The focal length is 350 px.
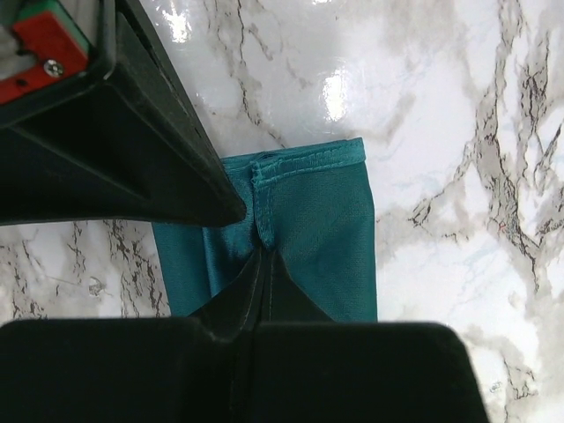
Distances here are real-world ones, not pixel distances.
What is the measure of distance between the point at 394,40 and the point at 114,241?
0.151m

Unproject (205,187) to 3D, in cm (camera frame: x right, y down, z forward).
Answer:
(-2.5, -0.9, 10.9)

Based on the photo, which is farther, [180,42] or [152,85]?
[180,42]

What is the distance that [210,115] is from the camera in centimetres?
14.5

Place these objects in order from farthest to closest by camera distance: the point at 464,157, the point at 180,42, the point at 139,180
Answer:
1. the point at 464,157
2. the point at 180,42
3. the point at 139,180

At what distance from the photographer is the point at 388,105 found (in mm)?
155

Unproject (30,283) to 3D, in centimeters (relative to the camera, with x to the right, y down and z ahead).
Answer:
(-10.8, 2.9, 14.5)

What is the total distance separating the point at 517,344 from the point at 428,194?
0.100m

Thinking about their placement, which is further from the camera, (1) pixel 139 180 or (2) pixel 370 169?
(2) pixel 370 169

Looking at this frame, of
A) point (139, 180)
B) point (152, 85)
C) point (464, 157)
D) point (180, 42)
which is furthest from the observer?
point (464, 157)

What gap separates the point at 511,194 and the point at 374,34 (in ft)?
0.335

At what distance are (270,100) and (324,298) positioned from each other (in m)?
0.092

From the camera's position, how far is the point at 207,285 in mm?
154

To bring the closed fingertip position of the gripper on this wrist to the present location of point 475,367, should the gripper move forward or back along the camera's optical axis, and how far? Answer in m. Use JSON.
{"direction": "forward", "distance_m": 0.033}

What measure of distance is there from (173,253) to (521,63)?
0.598ft

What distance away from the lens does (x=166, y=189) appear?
105mm

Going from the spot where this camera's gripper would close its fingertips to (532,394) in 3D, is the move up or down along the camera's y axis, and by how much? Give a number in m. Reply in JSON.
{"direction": "down", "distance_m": 0.081}

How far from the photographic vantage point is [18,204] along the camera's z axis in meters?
0.092

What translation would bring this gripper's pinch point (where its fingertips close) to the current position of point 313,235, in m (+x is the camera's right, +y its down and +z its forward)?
(0.019, -0.010, 0.006)

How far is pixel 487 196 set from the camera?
0.168 meters

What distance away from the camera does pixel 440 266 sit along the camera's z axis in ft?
0.559

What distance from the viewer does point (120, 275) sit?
15.0 cm

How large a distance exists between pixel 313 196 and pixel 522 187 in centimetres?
10.7

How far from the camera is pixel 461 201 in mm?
167

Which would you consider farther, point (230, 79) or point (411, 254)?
point (411, 254)

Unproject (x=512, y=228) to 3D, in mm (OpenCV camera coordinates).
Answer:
(115, 7, 173)

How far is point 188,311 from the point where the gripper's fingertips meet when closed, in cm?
4.4
